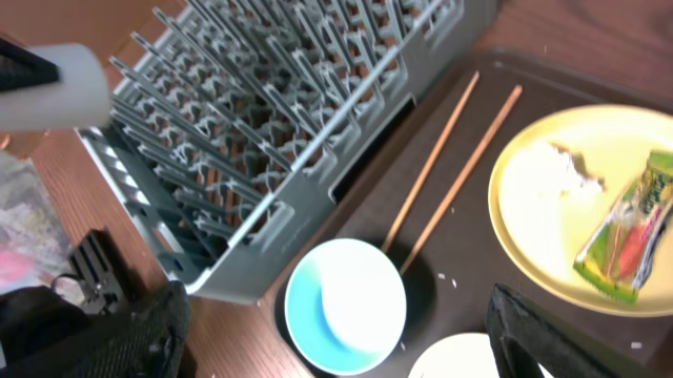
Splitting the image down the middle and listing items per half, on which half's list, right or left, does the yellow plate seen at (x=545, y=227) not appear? left
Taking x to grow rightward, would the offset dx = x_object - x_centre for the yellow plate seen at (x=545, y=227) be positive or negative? positive
